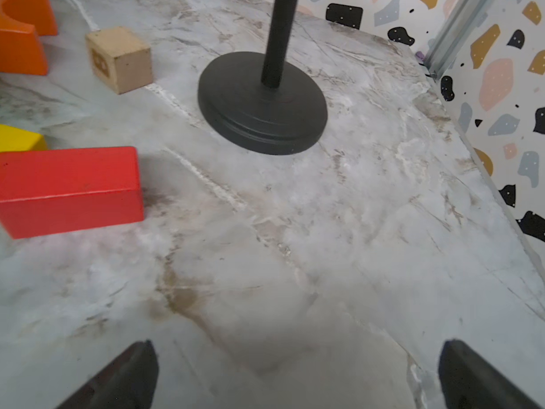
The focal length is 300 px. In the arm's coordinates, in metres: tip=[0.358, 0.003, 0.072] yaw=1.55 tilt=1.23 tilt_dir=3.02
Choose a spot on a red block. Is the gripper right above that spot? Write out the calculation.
Red block: pixel (55, 191)
Going straight down, the gripper lands at: (265, 395)
Gap right in the image ≈ -0.108 m
Gap up in the image ≈ 0.062 m
Image right, in the arm's axes = (cos(yaw), sin(yaw)) = (cos(1.55), sin(1.55)) = (0.021, 1.000)
Image up, in the arm's axes = (-sin(yaw), cos(yaw)) = (-1.000, 0.021)
Move = gap right × image right + gap up × image up = -0.108 × (0.021, 1.000) + 0.062 × (-1.000, 0.021) = (-0.064, -0.107) m
Target = tip + move = (0.358, 0.003) + (-0.064, -0.107) = (0.294, -0.104) m
Length of the move = √((-0.064)² + (-0.107)²) = 0.125 m
Lined up (within 0.02 m)? 0.125 ≥ 0.02, so no
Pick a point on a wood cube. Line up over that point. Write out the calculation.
Wood cube: pixel (120, 54)
Going straight down, the gripper lands at: (265, 395)
Gap right in the image ≈ -0.124 m
Gap up in the image ≈ 0.170 m
Image right, in the arm's axes = (cos(yaw), sin(yaw)) = (cos(1.55), sin(1.55)) = (0.021, 1.000)
Image up, in the arm's axes = (-sin(yaw), cos(yaw)) = (-1.000, 0.021)
Move = gap right × image right + gap up × image up = -0.124 × (0.021, 1.000) + 0.170 × (-1.000, 0.021) = (-0.173, -0.120) m
Target = tip + move = (0.358, 0.003) + (-0.173, -0.120) = (0.185, -0.117) m
Length of the move = √((-0.173)² + (-0.120)²) = 0.211 m
Lined up before moving (within 0.02 m)? 0.211 ≥ 0.02, so no
